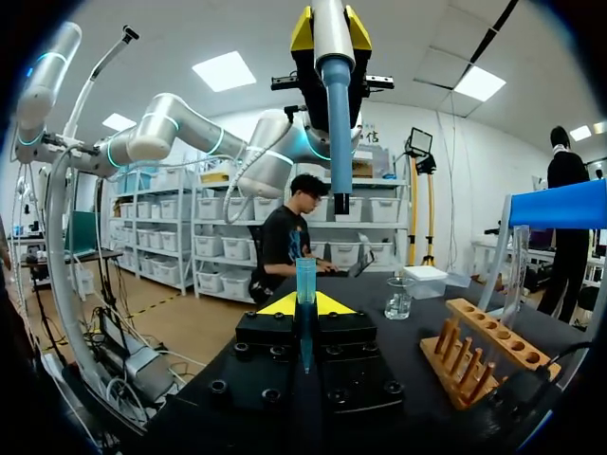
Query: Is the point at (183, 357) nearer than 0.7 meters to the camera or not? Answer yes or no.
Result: No
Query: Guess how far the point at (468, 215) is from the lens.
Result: 2.1 meters
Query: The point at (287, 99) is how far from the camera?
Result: 2.4 meters
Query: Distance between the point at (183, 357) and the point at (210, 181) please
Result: 1.9 meters
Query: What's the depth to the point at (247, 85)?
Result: 2.0 meters
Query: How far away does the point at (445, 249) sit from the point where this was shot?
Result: 2.1 meters
